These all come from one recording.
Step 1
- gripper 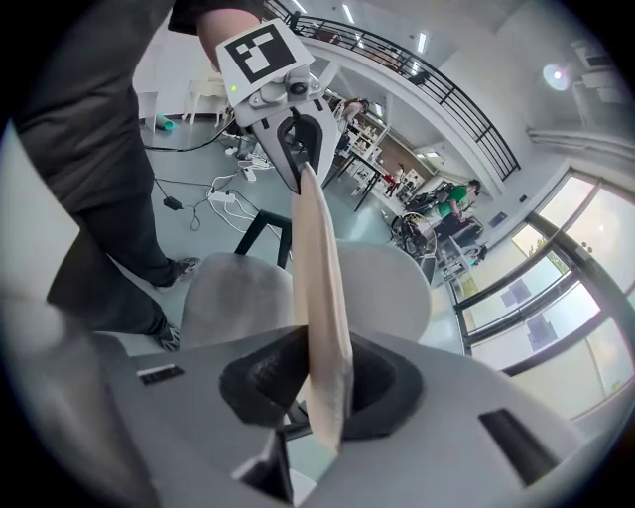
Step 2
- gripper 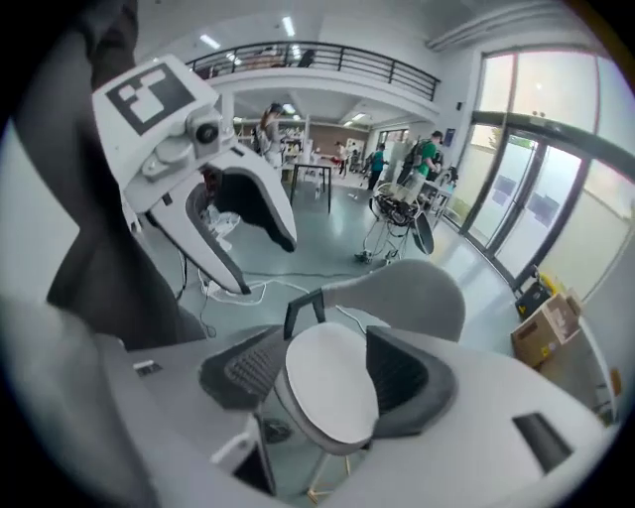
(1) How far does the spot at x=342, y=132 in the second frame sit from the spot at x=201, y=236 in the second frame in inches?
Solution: Around 270 inches.
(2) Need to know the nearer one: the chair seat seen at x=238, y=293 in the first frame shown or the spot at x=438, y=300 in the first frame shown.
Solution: The chair seat seen at x=238, y=293 in the first frame shown.
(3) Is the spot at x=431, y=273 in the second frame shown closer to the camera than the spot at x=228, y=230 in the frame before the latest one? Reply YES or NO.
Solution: YES.
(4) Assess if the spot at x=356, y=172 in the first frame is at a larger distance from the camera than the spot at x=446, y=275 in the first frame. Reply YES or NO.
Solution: YES.
